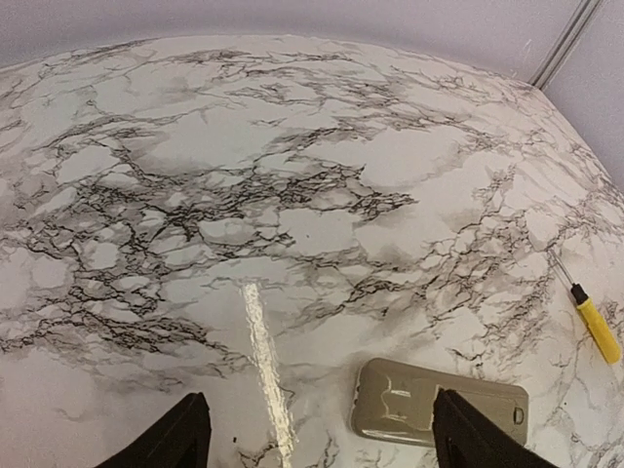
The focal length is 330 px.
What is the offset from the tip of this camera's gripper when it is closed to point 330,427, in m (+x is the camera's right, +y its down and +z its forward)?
(0.006, 0.055, 0.078)

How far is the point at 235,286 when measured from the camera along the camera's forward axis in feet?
0.677

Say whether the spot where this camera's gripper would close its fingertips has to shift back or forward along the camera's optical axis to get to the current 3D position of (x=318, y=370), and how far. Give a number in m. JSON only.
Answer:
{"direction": "forward", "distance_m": 0.096}

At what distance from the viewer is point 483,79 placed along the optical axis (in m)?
0.510

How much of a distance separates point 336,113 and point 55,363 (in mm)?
330

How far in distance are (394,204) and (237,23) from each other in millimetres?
366

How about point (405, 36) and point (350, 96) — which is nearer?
point (350, 96)

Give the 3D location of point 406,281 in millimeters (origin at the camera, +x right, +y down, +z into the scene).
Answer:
(65, 30, 237)

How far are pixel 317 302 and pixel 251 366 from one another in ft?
0.196

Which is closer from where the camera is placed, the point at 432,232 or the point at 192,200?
the point at 192,200

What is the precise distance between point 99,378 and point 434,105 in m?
0.451

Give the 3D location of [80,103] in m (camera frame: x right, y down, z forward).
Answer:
(-0.250, -0.144, 0.265)

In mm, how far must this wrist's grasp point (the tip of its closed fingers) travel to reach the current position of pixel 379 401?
88

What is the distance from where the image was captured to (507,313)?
0.242 metres

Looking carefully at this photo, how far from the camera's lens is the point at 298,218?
0.804 ft

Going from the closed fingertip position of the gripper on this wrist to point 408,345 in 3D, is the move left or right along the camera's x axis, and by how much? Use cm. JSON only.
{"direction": "right", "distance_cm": 6.0}

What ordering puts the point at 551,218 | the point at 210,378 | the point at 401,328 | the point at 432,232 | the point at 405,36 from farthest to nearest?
the point at 405,36, the point at 551,218, the point at 432,232, the point at 401,328, the point at 210,378

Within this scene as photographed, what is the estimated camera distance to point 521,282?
0.867 feet

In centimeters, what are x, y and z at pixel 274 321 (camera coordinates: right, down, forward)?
(-2.7, 5.0, 20.0)

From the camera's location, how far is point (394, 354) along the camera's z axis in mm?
204

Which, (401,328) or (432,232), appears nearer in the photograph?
(401,328)

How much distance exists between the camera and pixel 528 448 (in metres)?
0.181

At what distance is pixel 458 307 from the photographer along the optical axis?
23.5 centimetres

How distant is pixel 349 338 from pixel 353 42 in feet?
1.470

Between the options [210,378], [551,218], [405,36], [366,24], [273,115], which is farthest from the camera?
[405,36]

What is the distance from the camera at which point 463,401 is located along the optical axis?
0.080 meters

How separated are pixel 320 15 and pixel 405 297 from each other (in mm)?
442
